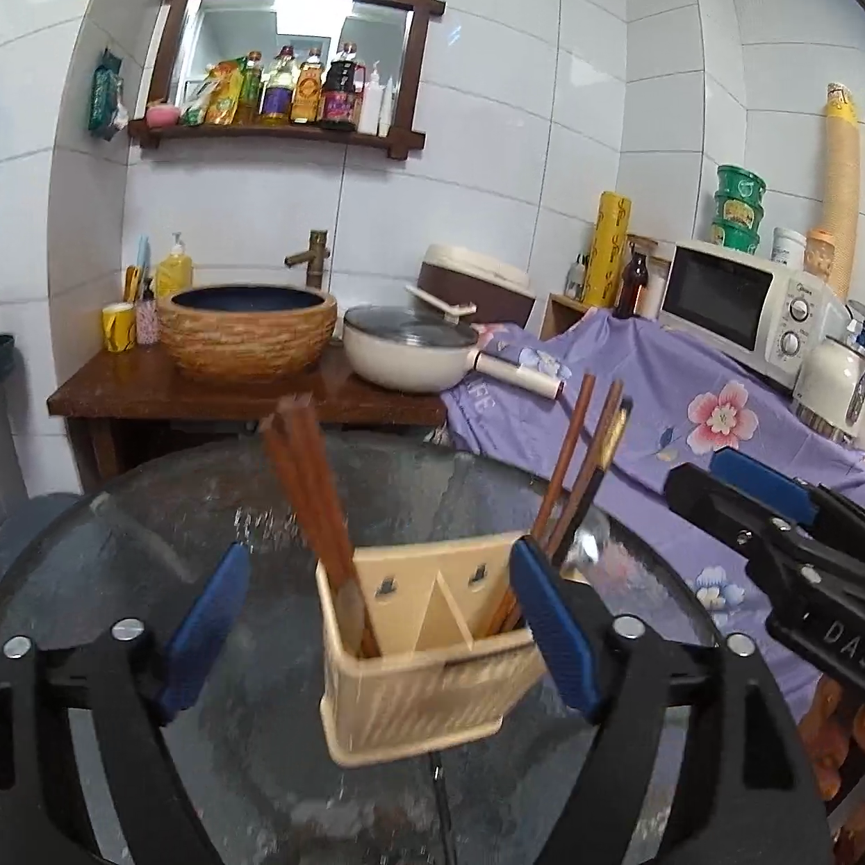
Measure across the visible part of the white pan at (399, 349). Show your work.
True size ≈ 43.1 cm
Edges: (343, 338), (561, 381)
Apparent size = √((561 − 343)² + (381 − 338)²) = 222 px
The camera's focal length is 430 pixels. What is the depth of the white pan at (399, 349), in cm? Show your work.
Distance from the camera = focal length × true size ÷ apparent size = 430 × 43.1 ÷ 222 = 83.5 cm
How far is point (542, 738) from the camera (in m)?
0.255
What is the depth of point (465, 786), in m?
0.219
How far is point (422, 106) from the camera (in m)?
0.918
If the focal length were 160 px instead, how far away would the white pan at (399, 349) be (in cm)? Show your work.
Distance from the camera = focal length × true size ÷ apparent size = 160 × 43.1 ÷ 222 = 31.1 cm
